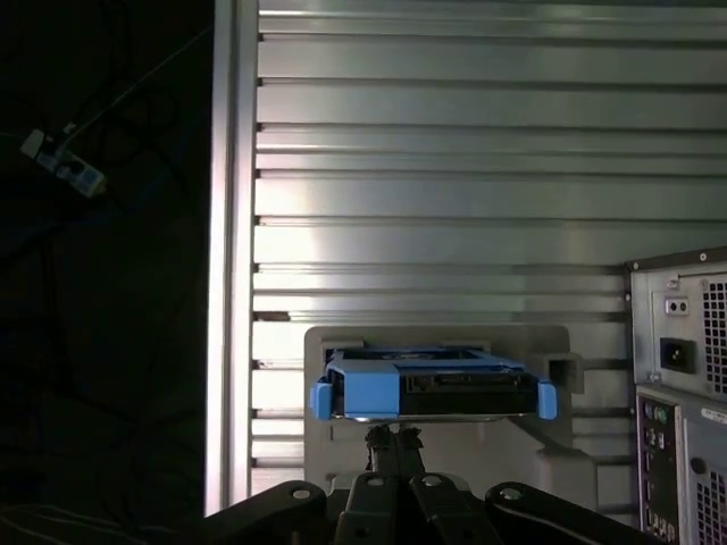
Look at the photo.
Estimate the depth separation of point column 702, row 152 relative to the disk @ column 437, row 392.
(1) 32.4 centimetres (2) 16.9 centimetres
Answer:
2
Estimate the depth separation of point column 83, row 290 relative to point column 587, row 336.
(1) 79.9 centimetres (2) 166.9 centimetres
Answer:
1
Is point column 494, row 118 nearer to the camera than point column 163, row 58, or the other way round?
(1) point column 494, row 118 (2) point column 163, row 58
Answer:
1
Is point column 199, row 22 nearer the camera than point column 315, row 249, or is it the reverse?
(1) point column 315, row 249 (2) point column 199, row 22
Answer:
1
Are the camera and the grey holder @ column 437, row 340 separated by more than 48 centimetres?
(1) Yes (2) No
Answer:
2
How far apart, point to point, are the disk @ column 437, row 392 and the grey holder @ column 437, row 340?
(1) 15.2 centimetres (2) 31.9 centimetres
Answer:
1
